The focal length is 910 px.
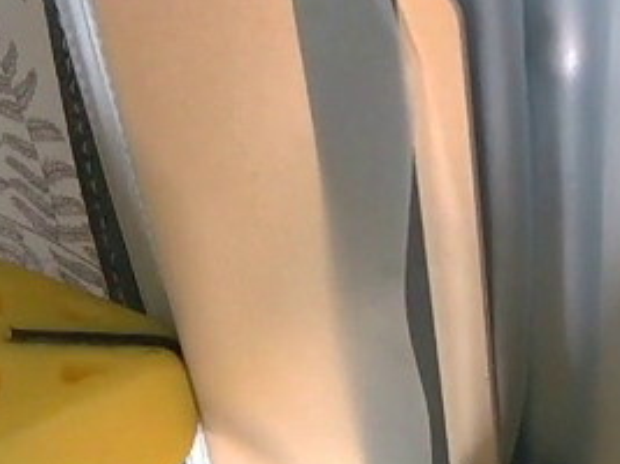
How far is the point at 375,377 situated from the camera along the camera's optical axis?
0.328 feet

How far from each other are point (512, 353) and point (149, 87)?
5.3cm

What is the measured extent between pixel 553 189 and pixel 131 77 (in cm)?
5.6

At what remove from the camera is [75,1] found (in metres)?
0.114

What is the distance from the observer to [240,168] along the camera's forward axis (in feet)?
0.336

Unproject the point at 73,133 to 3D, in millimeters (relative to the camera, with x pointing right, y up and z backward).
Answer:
(-36, 15, -147)

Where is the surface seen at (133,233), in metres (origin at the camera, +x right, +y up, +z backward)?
(-0.023, 0.000, -0.130)

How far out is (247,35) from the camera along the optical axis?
93mm

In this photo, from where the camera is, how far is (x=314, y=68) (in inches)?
3.44

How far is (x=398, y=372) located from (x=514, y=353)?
15 millimetres

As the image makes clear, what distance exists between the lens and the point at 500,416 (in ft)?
0.288

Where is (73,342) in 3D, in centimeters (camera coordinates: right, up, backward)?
(-3.0, -1.4, -12.6)

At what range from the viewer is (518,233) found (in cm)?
8.0

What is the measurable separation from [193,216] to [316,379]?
0.080 feet

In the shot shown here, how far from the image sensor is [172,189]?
11.4 centimetres

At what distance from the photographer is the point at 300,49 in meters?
0.088

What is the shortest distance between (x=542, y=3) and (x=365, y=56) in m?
0.018
